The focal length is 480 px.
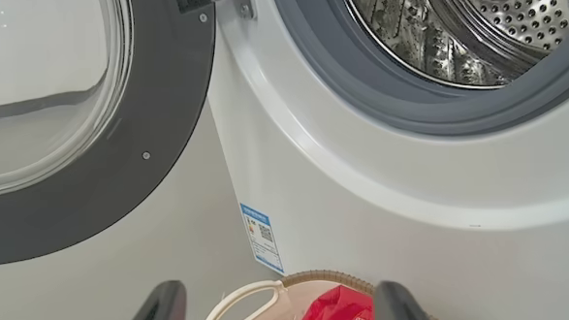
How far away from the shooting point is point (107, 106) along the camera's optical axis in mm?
490

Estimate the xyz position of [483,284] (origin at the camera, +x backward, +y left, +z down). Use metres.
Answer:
(-0.438, -0.186, 0.116)

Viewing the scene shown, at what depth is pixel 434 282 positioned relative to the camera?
48.3 cm

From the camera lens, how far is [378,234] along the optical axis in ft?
1.695

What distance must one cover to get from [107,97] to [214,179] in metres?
0.691

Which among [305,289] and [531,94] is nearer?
[531,94]

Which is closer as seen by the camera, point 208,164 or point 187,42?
point 187,42

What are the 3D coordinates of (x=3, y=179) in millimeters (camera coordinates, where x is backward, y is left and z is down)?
(-460, 279, 18)

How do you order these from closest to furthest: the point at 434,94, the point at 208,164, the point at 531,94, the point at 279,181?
the point at 531,94
the point at 434,94
the point at 279,181
the point at 208,164

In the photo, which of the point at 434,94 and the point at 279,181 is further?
the point at 279,181

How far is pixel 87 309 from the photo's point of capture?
31.51 inches

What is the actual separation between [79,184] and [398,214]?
33.6 centimetres

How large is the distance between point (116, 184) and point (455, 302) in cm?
38.3

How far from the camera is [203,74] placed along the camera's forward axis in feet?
1.776

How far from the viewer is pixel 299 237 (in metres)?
0.644

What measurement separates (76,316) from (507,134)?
0.738 metres

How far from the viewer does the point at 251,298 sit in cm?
53.1

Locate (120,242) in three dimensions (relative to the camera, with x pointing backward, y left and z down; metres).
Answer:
(-0.990, 0.354, 0.175)

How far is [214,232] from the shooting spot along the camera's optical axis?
96.3cm

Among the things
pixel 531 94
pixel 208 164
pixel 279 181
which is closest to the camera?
pixel 531 94

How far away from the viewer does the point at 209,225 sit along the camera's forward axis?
98.7cm

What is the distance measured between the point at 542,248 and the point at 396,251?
0.512ft

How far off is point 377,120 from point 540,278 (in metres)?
0.206
